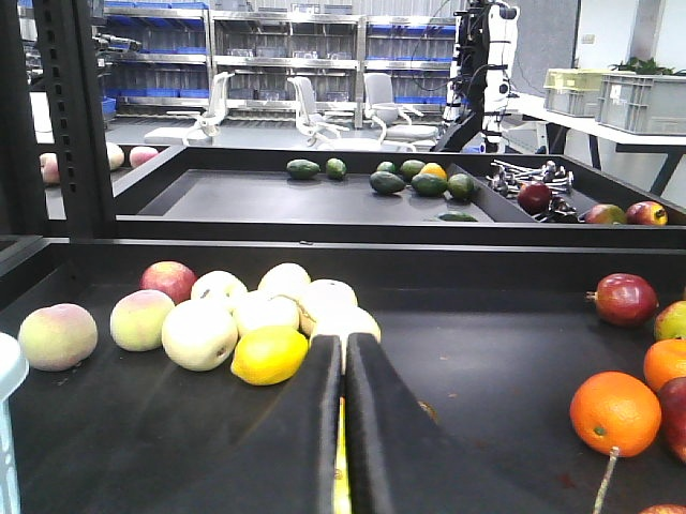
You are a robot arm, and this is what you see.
The surface at x=660, y=353 lies at roughly five hundred ninety-one millimetres from the camera.
The surface at x=132, y=280 sits deeper in the scene than the surface at x=178, y=414, by two hundred ninety-three millimetres.
The depth of the surface at x=227, y=495 is sixty-one millimetres.
As far as I can tell, the surface at x=477, y=33 is two thousand three hundred forty-one millimetres from the camera.
For the surface at x=65, y=463 versus the surface at x=455, y=110, closer to the camera is the surface at x=65, y=463.
The surface at x=132, y=280 lies at a distance from the surface at x=660, y=353 of about seven hundred thirty-nine millimetres.
